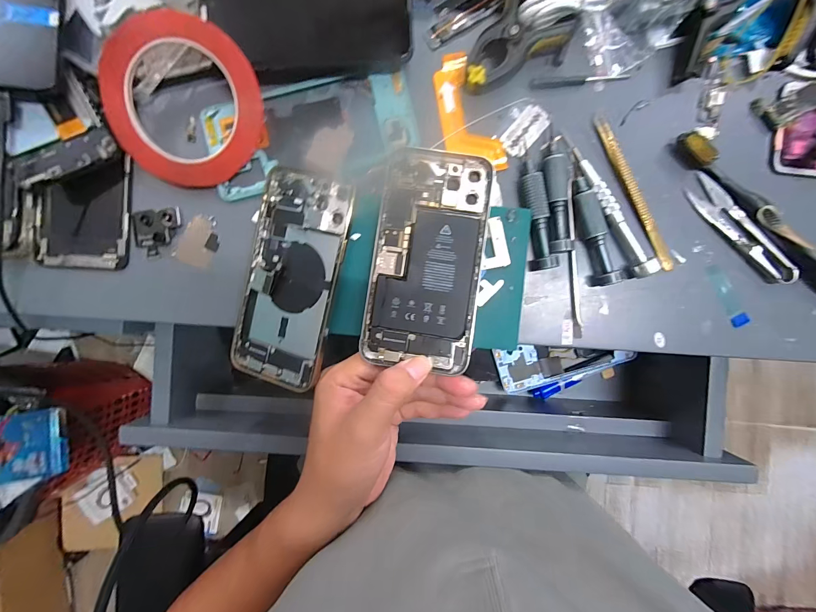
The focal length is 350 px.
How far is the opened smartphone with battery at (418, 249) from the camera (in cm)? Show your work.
Opposite edges: (429, 149), (398, 363)
Actual size ~ 15.7 cm
Size in pixels = sqrt((429 - 398)**2 + (363 - 149)**2) = 216 px
Depth = focal length * actual size / size in pixels = 350 * 15.7 / 216 = 25.4 cm
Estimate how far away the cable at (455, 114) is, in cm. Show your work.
Opposite edges: (448, 54), (496, 171)
Actual size ~ 10.0 cm
Size in pixels = sqrt((496 - 448)**2 + (171 - 54)**2) = 126 px
Depth = focal length * actual size / size in pixels = 350 * 10.0 / 126 = 27.8 cm
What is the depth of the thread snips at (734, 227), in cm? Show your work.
Opposite edges: (694, 173), (799, 278)
Actual size ~ 11.3 cm
Size in pixels = sqrt((799 - 694)**2 + (278 - 173)**2) = 148 px
Depth = focal length * actual size / size in pixels = 350 * 11.3 / 148 = 26.7 cm
